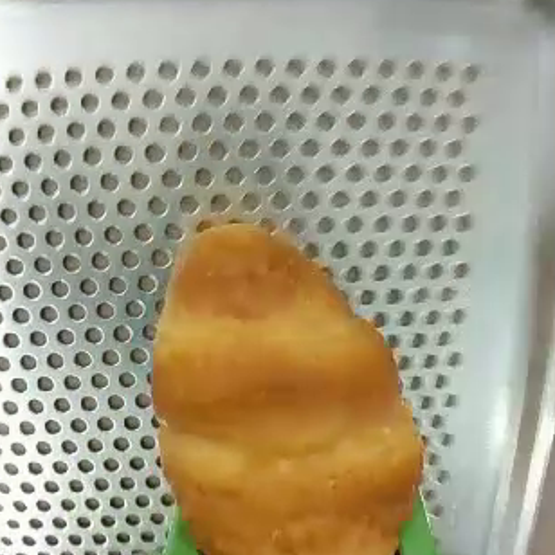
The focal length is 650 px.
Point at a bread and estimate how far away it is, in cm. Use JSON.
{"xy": [291, 445], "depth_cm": 10.3}
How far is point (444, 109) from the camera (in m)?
0.167
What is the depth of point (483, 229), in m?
0.181
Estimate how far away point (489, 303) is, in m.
0.190
